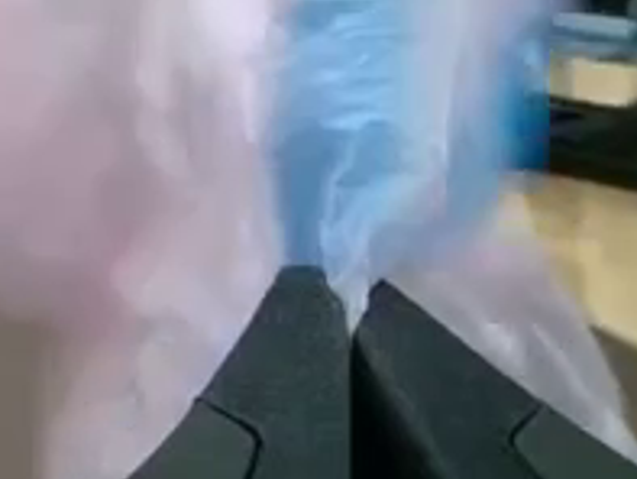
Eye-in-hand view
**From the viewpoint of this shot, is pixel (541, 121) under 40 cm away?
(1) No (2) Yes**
(1) No

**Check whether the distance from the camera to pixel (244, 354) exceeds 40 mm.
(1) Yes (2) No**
(1) Yes

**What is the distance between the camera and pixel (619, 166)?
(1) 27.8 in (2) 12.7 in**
(1) 27.8 in

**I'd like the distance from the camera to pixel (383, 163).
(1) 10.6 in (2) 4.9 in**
(2) 4.9 in

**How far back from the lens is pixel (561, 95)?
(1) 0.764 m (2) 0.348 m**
(1) 0.764 m

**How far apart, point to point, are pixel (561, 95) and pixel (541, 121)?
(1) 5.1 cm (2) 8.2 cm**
(1) 5.1 cm

